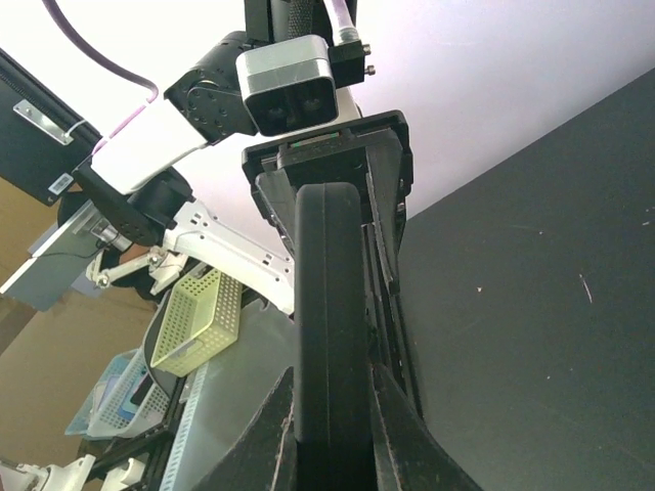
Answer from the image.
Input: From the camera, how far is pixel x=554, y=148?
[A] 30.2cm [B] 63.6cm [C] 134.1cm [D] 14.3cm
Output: B
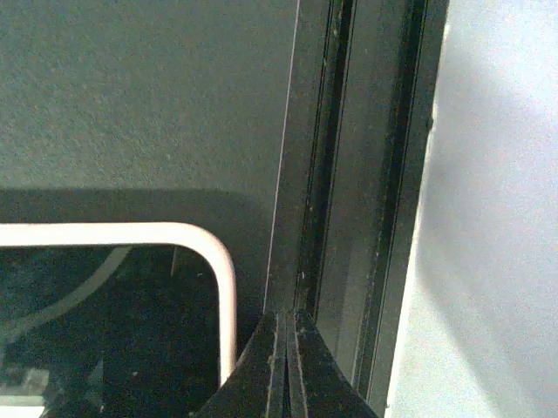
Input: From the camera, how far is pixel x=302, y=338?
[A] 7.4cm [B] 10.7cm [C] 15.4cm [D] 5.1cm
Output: A
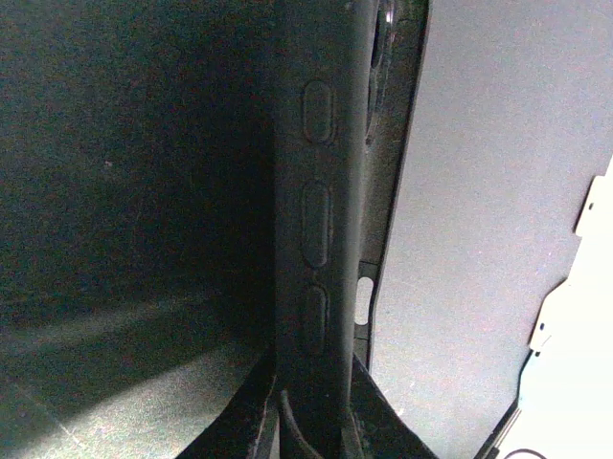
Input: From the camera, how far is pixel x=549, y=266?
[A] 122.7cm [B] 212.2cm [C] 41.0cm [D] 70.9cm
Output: C
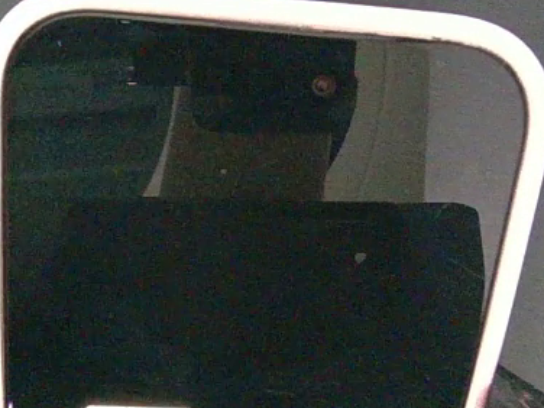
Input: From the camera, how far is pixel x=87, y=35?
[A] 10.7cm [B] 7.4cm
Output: B
